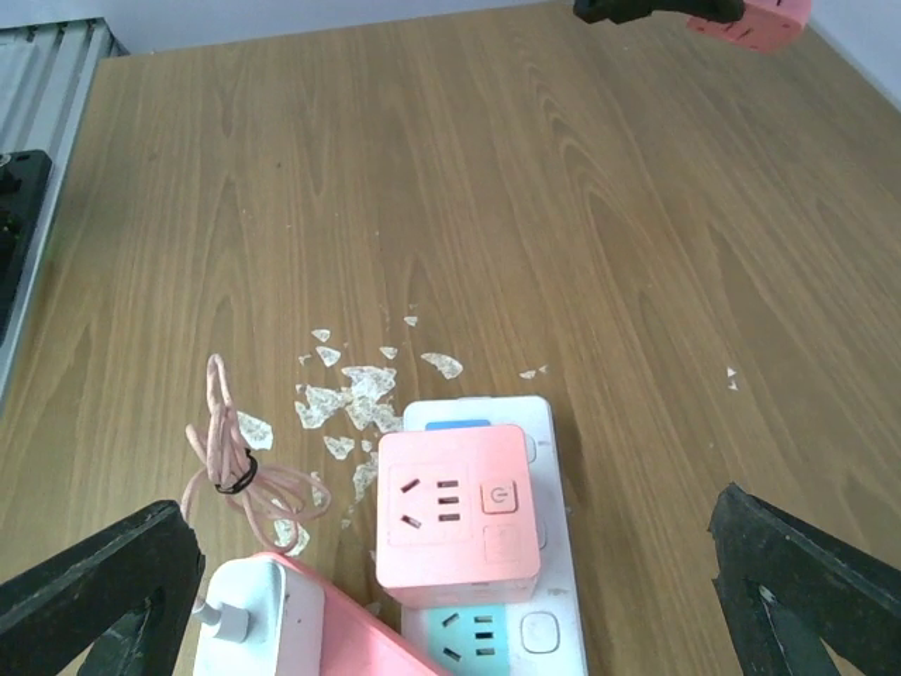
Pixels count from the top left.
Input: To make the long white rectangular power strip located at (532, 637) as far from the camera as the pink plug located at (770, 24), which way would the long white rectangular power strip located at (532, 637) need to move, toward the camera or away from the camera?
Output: away from the camera
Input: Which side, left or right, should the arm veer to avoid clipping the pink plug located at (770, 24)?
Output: left
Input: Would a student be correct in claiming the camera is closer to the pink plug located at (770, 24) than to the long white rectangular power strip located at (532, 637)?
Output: no
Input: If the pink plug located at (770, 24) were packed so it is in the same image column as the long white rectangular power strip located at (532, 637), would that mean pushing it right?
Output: no
